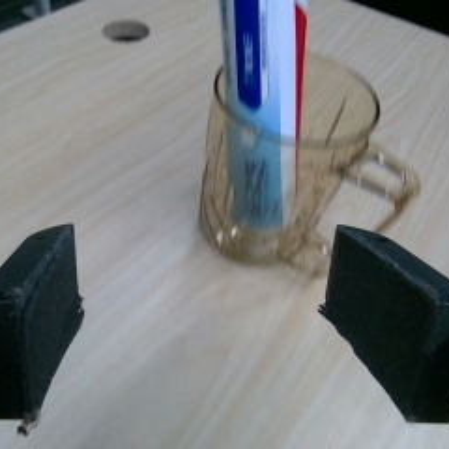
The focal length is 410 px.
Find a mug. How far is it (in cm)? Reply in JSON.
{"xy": [274, 174], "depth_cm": 19.5}
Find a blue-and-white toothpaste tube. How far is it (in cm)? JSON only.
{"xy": [262, 23], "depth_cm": 16.7}
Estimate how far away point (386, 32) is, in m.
0.447
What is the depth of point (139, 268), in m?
0.244
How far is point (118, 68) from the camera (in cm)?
37.6
